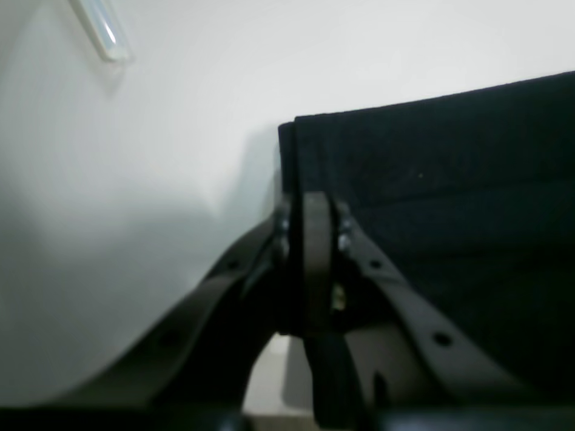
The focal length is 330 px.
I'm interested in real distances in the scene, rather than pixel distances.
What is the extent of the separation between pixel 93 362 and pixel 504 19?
320 mm

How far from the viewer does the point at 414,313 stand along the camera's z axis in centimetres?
6.7

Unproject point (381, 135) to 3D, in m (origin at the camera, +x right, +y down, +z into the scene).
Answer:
(0.049, -0.042, 0.169)

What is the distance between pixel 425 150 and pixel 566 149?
0.221 ft

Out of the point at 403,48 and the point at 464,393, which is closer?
the point at 464,393

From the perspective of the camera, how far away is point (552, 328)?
0.479 feet

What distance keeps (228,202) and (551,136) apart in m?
0.174

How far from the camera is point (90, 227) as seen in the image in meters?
0.221

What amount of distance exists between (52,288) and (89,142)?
0.328 ft

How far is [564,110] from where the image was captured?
155 mm

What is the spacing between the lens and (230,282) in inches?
3.13

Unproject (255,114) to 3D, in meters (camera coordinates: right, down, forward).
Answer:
(-0.019, -0.060, 0.197)

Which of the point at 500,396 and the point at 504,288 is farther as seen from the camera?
the point at 504,288

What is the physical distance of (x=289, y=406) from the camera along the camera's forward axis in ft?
0.626

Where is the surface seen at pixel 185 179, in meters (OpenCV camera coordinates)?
(-0.062, -0.022, 0.206)

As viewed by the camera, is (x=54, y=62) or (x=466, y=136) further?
(x=54, y=62)

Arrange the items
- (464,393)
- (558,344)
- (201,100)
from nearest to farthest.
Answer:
(464,393) → (558,344) → (201,100)

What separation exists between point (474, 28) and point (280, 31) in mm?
109

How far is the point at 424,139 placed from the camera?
16.6cm

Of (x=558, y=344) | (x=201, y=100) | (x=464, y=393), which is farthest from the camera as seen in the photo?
(x=201, y=100)

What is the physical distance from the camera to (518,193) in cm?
15.3

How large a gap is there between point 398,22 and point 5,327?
1.058ft

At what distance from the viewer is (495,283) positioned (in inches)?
6.00
